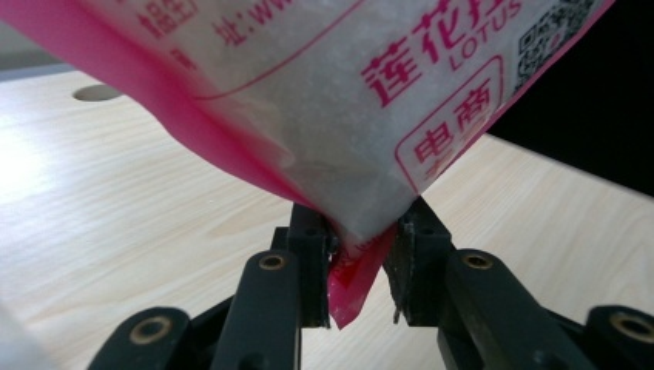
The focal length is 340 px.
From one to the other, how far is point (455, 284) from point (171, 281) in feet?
0.49

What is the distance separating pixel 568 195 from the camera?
26.8 centimetres

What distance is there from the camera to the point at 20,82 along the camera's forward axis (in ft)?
1.14

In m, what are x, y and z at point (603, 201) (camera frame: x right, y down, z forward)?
(0.222, 0.013, 0.266)

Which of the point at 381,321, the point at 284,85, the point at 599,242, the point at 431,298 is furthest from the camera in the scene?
the point at 599,242

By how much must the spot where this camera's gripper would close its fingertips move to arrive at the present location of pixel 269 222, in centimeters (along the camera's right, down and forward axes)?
(-4.6, 1.6, 9.9)

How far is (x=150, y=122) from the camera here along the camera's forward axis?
0.30 meters

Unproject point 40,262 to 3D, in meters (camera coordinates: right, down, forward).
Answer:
(-0.149, 0.040, 0.172)

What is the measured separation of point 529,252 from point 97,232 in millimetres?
263

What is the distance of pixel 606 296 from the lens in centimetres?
18.8

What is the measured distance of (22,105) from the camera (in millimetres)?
307

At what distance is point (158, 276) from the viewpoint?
172 millimetres

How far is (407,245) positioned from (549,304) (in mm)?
153

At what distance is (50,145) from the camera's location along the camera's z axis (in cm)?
25.9

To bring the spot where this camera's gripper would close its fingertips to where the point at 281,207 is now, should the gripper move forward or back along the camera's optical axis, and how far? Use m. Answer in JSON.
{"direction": "forward", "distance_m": 0.112}

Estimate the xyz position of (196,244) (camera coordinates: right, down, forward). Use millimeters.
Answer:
(-75, 34, 192)

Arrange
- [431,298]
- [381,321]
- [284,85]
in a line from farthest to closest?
[381,321]
[431,298]
[284,85]

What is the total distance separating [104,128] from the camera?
0.29m

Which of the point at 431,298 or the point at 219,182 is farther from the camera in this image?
the point at 219,182

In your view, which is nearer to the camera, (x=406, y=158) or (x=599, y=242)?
(x=406, y=158)

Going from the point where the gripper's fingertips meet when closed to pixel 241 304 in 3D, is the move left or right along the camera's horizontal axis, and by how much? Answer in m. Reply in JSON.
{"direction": "left", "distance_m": 0.025}

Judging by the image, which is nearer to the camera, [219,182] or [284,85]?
[284,85]

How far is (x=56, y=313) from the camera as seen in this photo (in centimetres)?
15.1

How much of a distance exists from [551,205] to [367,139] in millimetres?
253

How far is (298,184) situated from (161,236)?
15.8 centimetres

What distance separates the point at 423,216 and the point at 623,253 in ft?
0.72

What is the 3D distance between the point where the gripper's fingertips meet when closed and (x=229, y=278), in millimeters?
96
